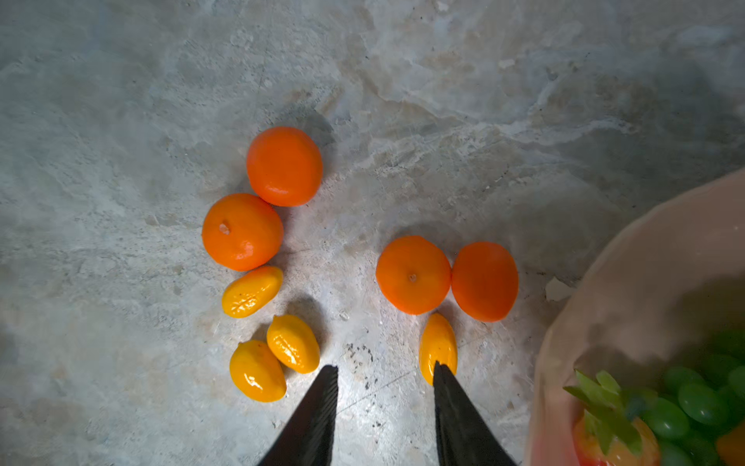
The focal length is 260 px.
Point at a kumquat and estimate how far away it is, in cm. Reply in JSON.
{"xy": [437, 346], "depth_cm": 15.3}
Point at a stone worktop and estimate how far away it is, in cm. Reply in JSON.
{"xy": [120, 101], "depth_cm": 17.0}
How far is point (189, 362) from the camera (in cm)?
17.4
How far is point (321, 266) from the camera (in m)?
0.173
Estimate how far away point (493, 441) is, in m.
0.067
